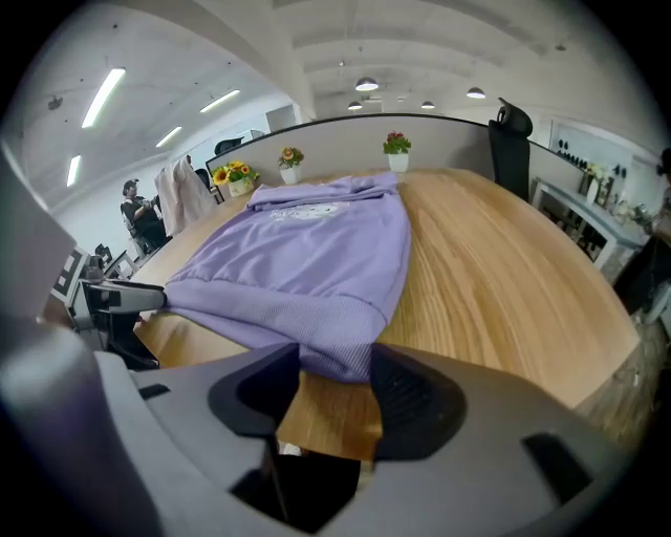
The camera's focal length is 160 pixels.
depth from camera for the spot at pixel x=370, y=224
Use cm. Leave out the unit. 18.5
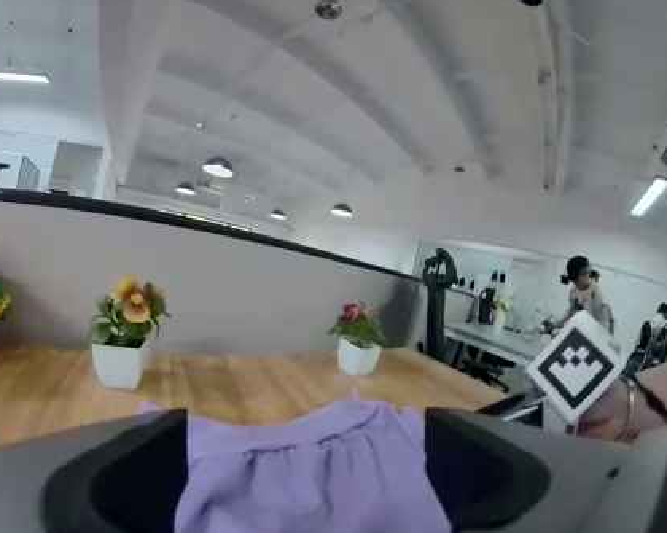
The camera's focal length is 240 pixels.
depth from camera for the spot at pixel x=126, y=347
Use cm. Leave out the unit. 22.3
